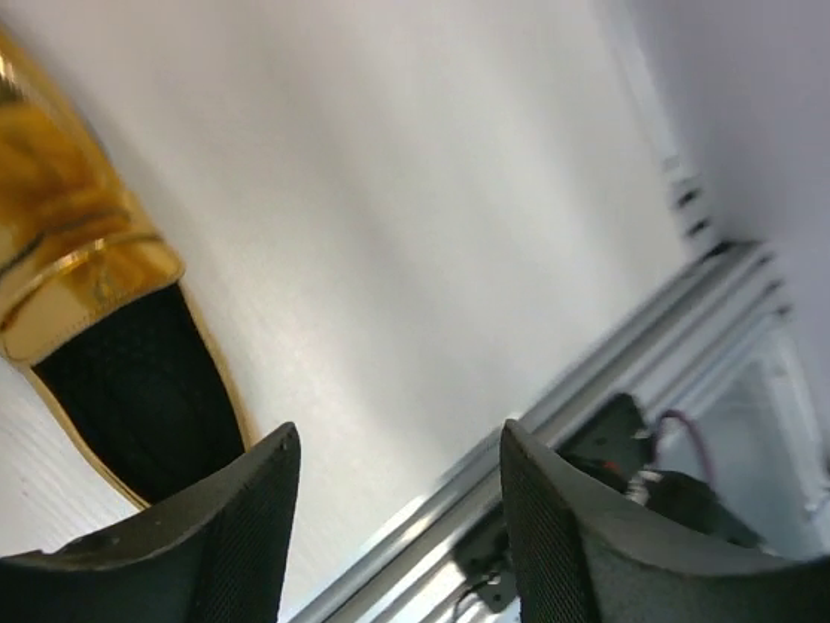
[request] whats the distance gripper tips -> the shiny gold shoe at pixel (x=40, y=252)
(Unit: centimeters) Just the number.
[reply] 16.7
